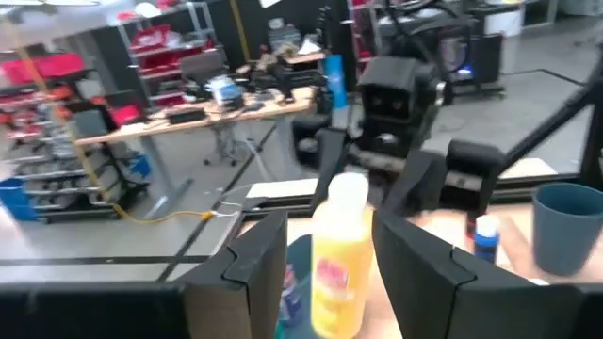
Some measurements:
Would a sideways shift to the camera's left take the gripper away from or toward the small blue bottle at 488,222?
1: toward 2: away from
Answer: 2
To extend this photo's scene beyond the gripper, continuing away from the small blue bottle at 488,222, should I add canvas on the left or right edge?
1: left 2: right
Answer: 1
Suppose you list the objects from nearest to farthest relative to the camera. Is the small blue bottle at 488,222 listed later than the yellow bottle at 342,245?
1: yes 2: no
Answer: 1
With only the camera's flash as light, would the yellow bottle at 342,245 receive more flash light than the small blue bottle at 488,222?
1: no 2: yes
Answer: 2
